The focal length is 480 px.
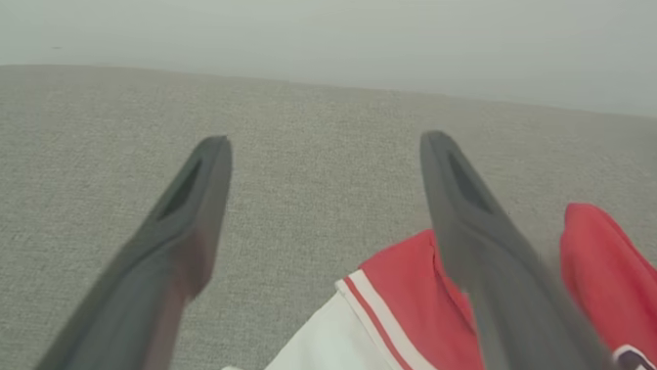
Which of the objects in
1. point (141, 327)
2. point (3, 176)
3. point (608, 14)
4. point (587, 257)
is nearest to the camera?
point (141, 327)

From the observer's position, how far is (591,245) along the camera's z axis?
0.252 m

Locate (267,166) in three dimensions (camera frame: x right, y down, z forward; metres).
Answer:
(-0.046, -0.014, 0.362)

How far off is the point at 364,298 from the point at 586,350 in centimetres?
21.9

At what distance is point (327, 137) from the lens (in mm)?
401

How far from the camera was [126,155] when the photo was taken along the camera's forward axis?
36.2cm

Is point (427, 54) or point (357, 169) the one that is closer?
point (357, 169)

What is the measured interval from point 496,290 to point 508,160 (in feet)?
1.153

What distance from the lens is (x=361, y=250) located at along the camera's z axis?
30.5 centimetres

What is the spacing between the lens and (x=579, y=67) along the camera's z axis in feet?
2.165

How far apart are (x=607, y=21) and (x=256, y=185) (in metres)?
0.561

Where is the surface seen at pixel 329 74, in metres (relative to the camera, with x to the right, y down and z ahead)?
(0.001, -0.158, 0.671)

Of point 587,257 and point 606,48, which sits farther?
point 606,48

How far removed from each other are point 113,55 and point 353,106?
15.84 inches

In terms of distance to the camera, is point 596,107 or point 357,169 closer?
point 357,169

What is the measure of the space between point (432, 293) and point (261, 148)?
0.179 meters

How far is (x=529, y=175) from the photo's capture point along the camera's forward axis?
14.95 inches

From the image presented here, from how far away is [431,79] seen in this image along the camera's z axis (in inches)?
26.53

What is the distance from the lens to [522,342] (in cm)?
6.4

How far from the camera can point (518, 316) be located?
67mm

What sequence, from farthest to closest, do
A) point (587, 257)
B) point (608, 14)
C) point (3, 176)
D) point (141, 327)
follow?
1. point (608, 14)
2. point (3, 176)
3. point (587, 257)
4. point (141, 327)

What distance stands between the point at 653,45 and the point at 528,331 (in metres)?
0.753

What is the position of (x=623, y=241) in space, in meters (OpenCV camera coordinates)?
(0.154, 0.030, 0.248)
